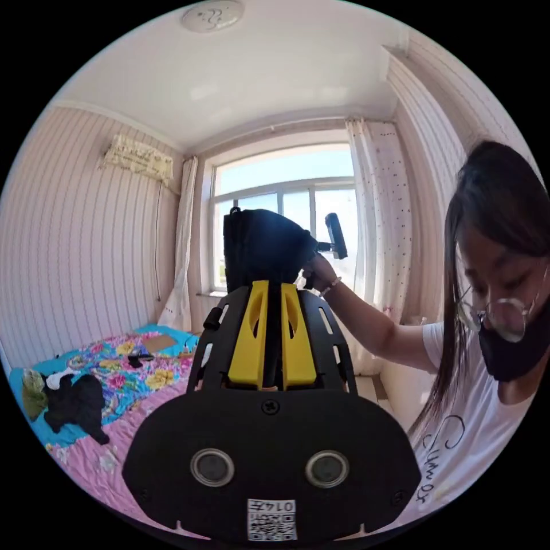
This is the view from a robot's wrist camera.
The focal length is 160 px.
Estimate the real-world distance between the spot at pixel (296, 195) and the spot at pixel (203, 242). Answer: 4.7 ft
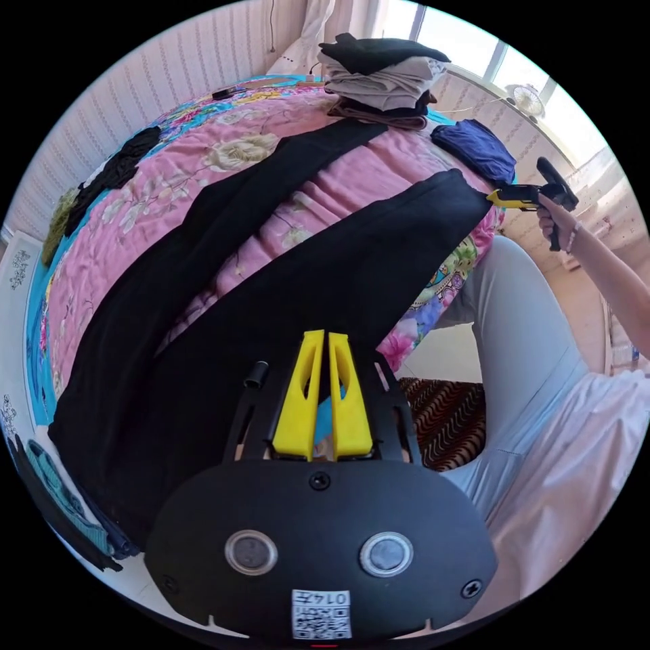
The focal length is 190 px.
Estimate the real-world distance between the spot at pixel (254, 226) and the spot at pixel (308, 164). Answer: 0.5 ft
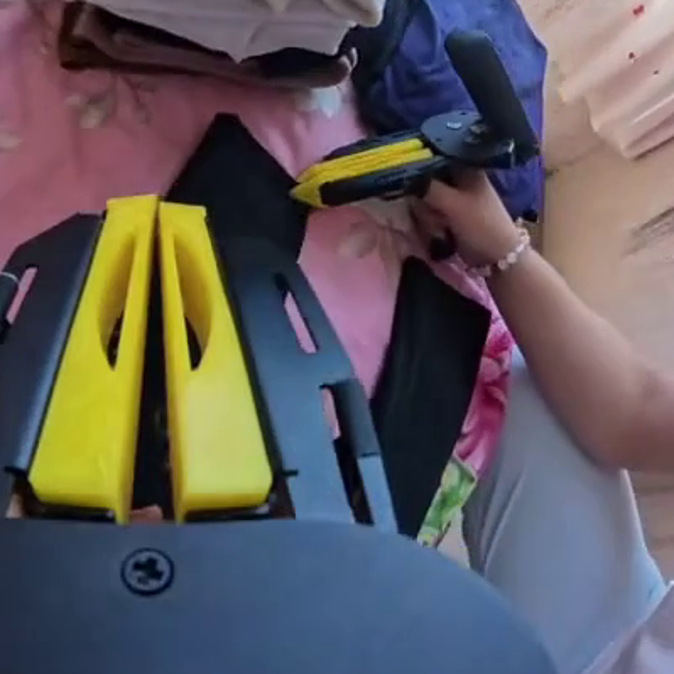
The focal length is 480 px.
Estimate the real-world distance between the spot at pixel (482, 122) and the spot at pixel (401, 306). Answer: 0.6 ft
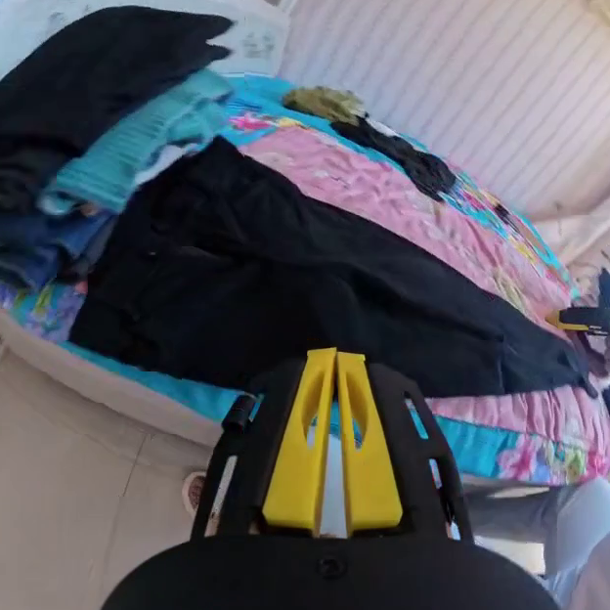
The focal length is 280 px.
Estimate the real-world distance between the spot at pixel (183, 252) and the spot at pixel (541, 375). Answer: 2.4 ft
